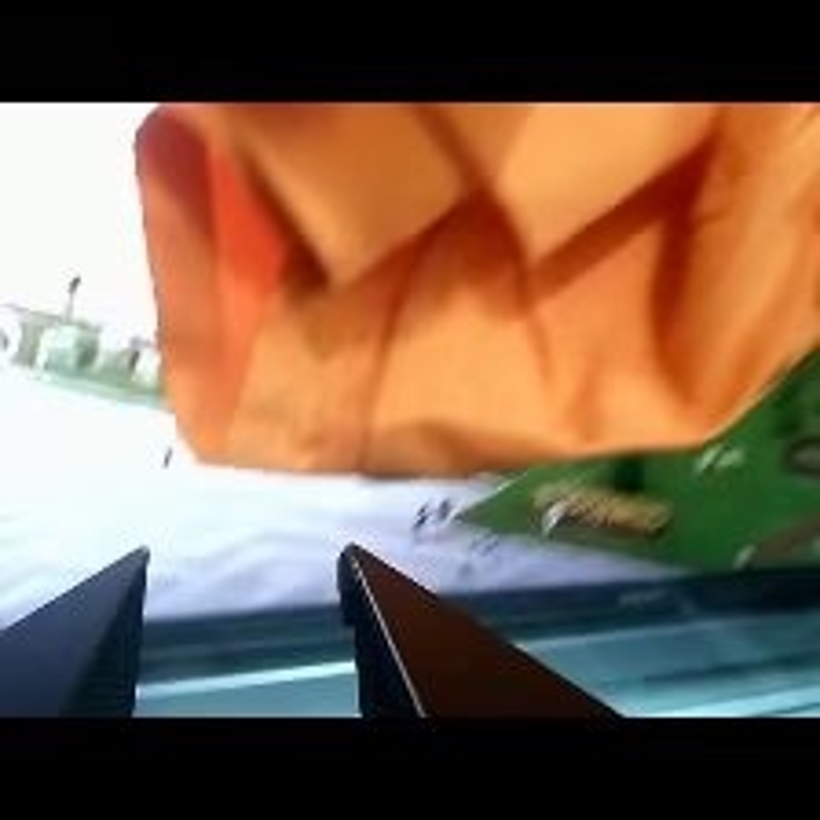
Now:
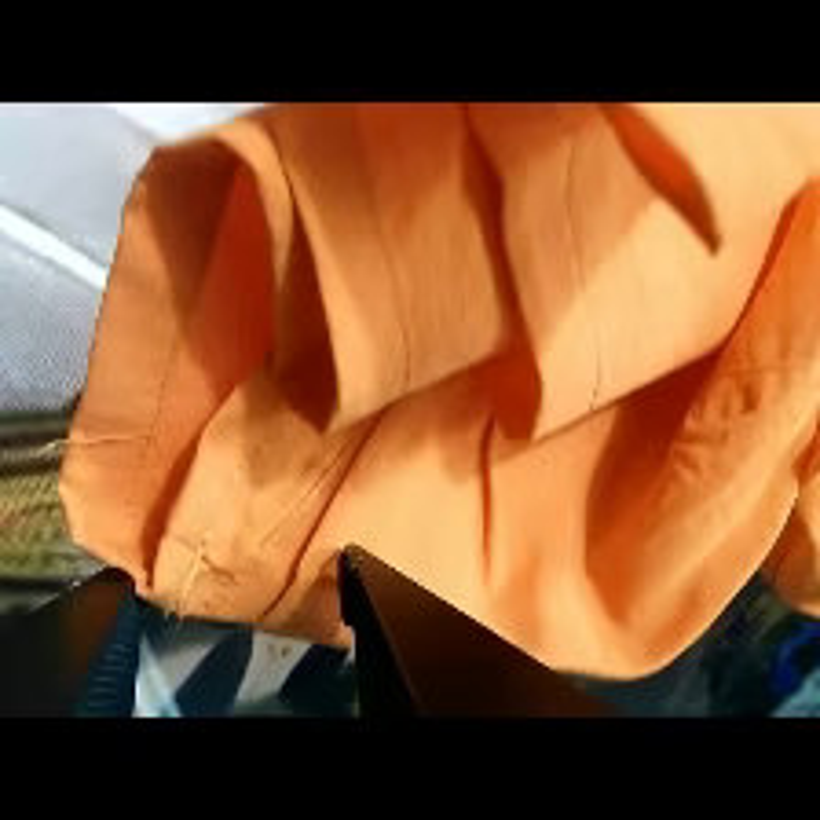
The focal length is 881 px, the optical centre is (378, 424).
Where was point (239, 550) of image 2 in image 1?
[320, 416]
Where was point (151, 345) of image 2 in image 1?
[194, 271]
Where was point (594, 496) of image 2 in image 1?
[653, 302]
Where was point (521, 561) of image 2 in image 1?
[583, 374]
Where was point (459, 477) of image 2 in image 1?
[502, 315]
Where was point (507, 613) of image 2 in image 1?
[572, 418]
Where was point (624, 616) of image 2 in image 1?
[686, 395]
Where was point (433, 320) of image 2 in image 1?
[385, 176]
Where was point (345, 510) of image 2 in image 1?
[399, 364]
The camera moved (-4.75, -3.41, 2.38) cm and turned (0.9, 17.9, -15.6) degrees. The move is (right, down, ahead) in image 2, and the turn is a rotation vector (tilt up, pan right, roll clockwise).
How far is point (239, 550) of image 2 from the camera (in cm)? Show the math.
Same point in image 1: (320, 416)
Lens distortion: small
Corrected for the turn = (320, 416) rotated by (-0.9, -17.9, 15.6) degrees = (35, 374)
Parallax in x = 35 − 239 = -204 px
Pixels from centre = 35 − 378 = -343 px
Depth = (focal length × move right − pixels from centre × move ahead) ÷ parallax = (881 × (-4.75) − (-343) × 2.38) ÷ (-204) = (-4184.75 − (-816.34)) ÷ (-204) = -3368.41 ÷ (-204) = 16.5 cm
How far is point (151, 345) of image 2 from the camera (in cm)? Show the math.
Same point in image 1: (194, 271)
Lens distortion: small
Corrected for the turn = (194, 271) rotated by (-0.9, -17.9, 15.6) degrees = (-64, 179)
Parallax in x = -64 − 151 = -215 px
Pixels from centre = -64 − 378 = -442 px
Depth = (focal length × move right − pixels from centre × move ahead) ÷ parallax = (881 × (-4.75) − (-442) × 2.38) ÷ (-215) = (-4184.75 − (-1051.96)) ÷ (-215) = -3132.79 ÷ (-215) = 14.6 cm
